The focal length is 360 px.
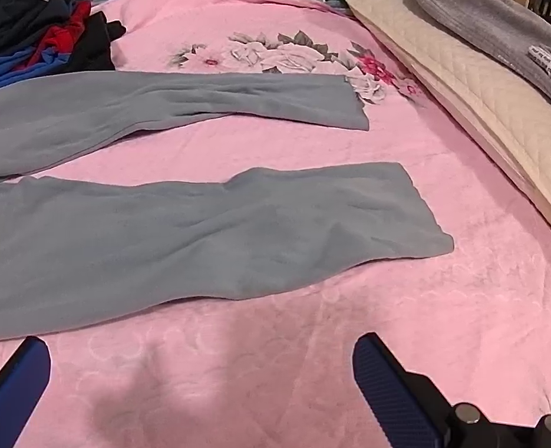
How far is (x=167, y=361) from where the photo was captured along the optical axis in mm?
195

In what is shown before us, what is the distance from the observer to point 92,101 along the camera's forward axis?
335mm

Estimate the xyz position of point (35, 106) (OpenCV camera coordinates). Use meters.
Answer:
(-0.254, -0.133, 0.315)

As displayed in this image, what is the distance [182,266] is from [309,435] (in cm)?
13.6

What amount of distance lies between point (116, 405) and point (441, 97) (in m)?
0.540

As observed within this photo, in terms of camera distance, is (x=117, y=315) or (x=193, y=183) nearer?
(x=117, y=315)

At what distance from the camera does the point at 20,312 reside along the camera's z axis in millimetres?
193

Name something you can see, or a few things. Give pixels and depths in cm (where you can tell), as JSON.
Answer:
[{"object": "pink floral blanket", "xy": [267, 381], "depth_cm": 19.6}, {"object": "cream quilted pillow", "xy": [521, 168]}, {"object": "grey pants", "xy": [114, 227], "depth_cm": 25.5}]

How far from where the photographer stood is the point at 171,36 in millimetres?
465

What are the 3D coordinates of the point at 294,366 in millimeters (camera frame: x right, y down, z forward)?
(14, 84, 205)

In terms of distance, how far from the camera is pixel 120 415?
0.166 m

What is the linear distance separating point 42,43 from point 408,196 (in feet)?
1.393

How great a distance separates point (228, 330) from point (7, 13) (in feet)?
1.339

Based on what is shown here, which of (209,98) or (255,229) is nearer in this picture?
(255,229)

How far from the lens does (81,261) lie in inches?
9.05

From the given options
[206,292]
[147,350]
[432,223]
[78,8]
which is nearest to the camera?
[147,350]

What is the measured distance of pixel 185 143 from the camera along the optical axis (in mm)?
334

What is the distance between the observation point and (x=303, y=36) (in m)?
0.521
